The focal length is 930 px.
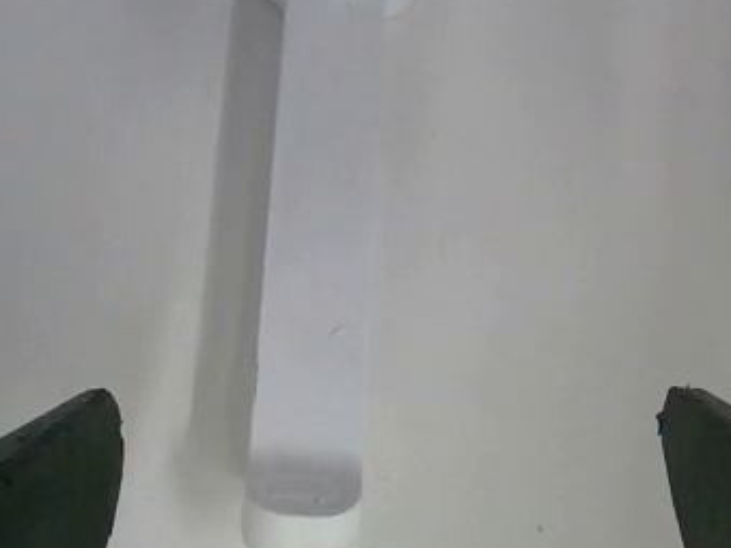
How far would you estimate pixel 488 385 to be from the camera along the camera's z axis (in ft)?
0.856

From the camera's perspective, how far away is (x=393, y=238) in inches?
10.66

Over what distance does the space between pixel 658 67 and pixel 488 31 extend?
2.23 inches

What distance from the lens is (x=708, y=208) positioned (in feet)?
0.932

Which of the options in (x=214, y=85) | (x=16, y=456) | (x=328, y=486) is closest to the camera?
(x=16, y=456)

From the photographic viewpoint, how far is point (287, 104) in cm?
25.9

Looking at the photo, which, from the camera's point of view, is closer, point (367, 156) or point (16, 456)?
point (16, 456)

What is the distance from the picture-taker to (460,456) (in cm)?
25.4

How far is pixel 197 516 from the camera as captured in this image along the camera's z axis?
9.57 inches

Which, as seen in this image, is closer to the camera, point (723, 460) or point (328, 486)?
point (723, 460)

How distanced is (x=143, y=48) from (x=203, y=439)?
11.8 centimetres

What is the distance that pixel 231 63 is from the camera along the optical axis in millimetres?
282

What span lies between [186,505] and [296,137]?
0.103 metres

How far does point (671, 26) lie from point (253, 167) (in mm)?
145

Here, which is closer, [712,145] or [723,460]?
[723,460]

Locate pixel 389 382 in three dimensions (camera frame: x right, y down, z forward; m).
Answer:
(0.007, 0.031, 0.259)

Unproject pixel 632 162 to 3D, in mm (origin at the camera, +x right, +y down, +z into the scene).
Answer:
(83, -34, 286)

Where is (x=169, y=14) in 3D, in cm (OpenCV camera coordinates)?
(-5.9, -7.8, 28.5)

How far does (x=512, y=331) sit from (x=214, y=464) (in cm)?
9.1

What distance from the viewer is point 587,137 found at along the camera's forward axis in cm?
28.7

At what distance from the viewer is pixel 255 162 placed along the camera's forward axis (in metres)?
0.273

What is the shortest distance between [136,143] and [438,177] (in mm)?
89

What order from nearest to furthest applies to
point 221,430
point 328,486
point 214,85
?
point 328,486 → point 221,430 → point 214,85
